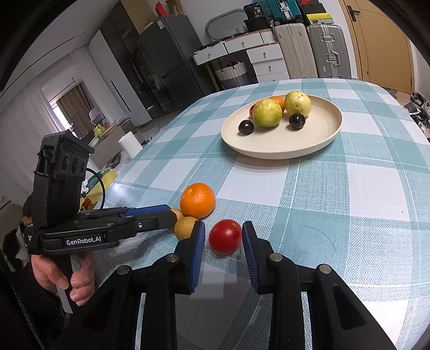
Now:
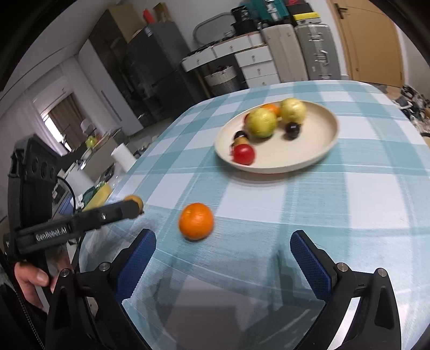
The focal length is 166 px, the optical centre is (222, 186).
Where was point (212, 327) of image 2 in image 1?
[204, 308]
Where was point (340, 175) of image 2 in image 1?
[341, 165]
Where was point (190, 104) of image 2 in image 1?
[199, 97]
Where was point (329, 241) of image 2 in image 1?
[328, 227]
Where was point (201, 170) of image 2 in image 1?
[206, 156]
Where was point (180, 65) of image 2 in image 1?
[191, 58]
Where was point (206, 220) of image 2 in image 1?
[207, 199]
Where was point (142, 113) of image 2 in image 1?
[150, 105]
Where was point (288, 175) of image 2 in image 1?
[291, 162]
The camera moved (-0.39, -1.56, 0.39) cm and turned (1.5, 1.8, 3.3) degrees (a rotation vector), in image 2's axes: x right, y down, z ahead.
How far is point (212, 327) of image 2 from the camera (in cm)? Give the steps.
Same point in image 1: (204, 308)
Lens distortion: too large to triangulate
Depth ~ 10.7 cm
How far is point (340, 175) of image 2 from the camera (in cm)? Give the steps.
Same point in image 1: (341, 165)
Lens distortion: too large to triangulate
Depth ~ 15.7 cm
